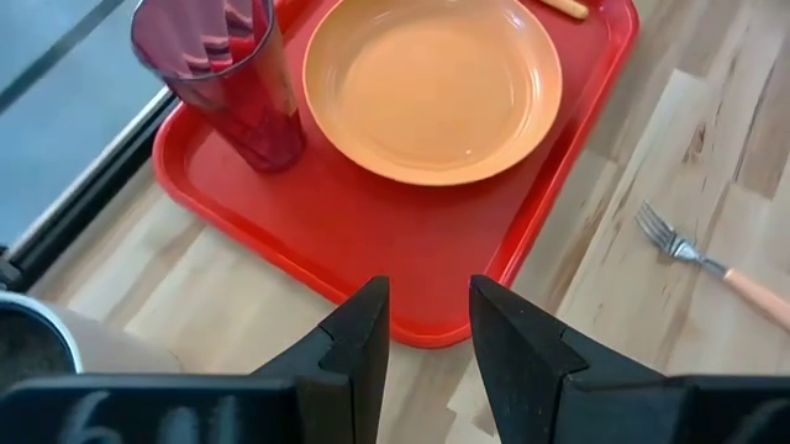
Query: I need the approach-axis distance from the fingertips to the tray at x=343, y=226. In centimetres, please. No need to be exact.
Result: 25 cm
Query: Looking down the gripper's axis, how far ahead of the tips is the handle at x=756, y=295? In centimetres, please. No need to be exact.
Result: 21 cm
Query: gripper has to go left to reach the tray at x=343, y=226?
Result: yes
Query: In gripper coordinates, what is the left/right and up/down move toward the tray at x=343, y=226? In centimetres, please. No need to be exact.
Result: left 6 cm, down 7 cm
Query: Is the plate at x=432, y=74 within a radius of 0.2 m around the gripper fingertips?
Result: no
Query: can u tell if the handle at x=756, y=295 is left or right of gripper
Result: right
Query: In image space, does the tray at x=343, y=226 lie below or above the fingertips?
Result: above
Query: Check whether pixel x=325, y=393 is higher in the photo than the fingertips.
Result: no
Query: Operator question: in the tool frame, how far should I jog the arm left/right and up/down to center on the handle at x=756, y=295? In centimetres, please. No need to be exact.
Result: right 31 cm, down 12 cm
